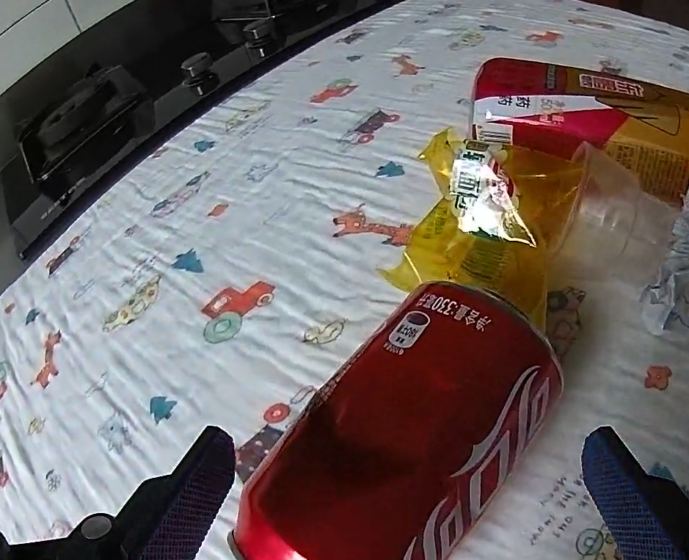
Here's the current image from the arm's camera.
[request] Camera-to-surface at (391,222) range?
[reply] ~255mm
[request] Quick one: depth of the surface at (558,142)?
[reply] ~197mm
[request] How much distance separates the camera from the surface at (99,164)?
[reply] ~477mm
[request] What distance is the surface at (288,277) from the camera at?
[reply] ~250mm
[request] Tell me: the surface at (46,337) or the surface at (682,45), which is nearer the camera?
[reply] the surface at (46,337)
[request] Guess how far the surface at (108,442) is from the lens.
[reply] ~213mm
